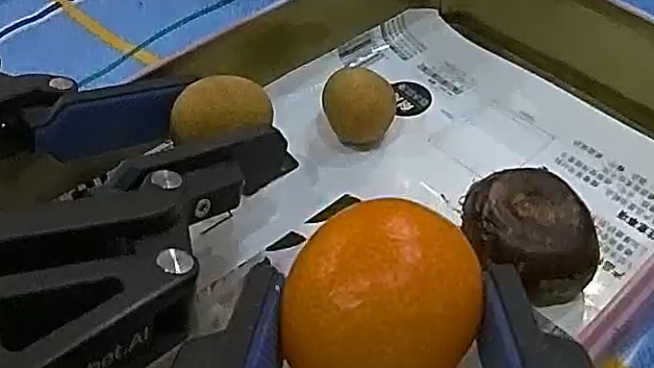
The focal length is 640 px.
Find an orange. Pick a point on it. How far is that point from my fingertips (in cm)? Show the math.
Where the fingertips would meet: pixel (383, 297), depth ≈ 12.9 cm
Orange: pixel (383, 293), depth ≈ 10.3 cm
Ahead = object depth - fingertip depth = 10.3 - 12.9 = -2.6 cm
Right of the fingertips ≈ 0.0 cm
Down from the fingertips ≈ -0.8 cm
Total distance = sqrt(ahead^2 + right^2 + down^2) = sqrt((-2.6)^2 + 0.0^2 + (-0.8)^2) = 2.7 cm
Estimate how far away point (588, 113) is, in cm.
22.6
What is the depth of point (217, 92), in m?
0.172
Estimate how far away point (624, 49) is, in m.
0.209
